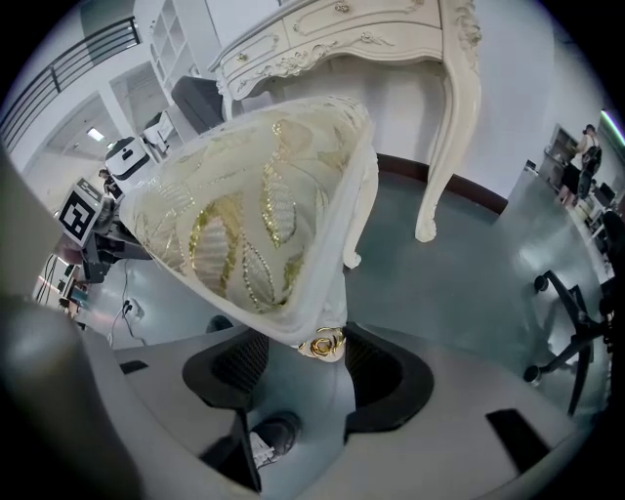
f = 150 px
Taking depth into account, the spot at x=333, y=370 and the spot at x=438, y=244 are 54 cm apart.
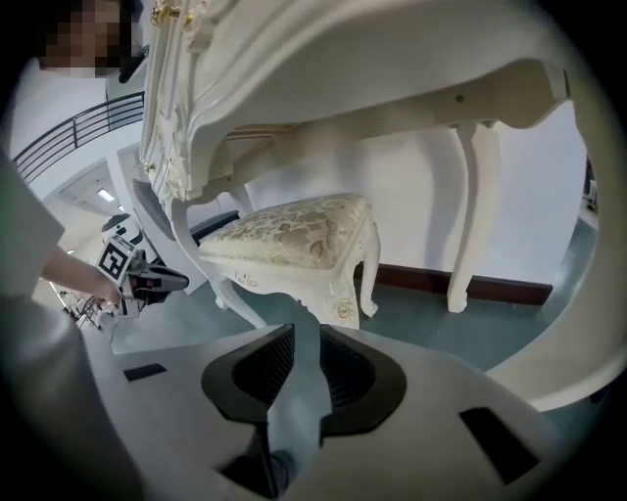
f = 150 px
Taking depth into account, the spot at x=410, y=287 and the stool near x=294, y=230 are 56 cm apart.
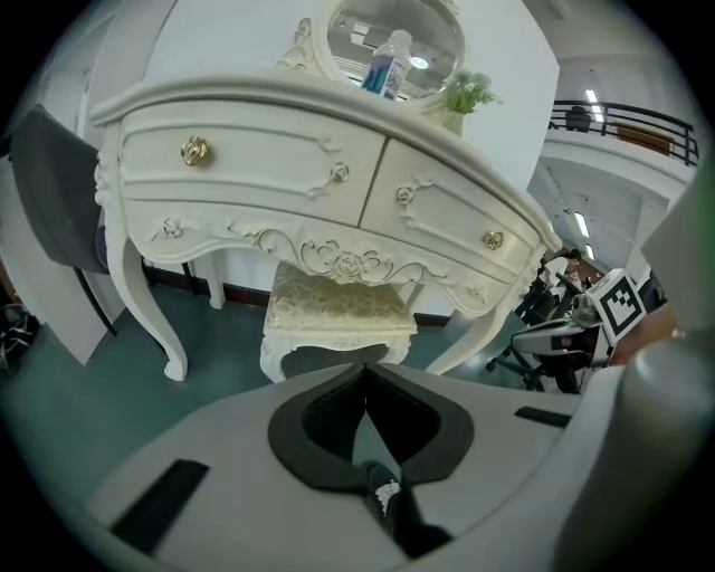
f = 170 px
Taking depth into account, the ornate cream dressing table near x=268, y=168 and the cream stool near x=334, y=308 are 27 cm apart.
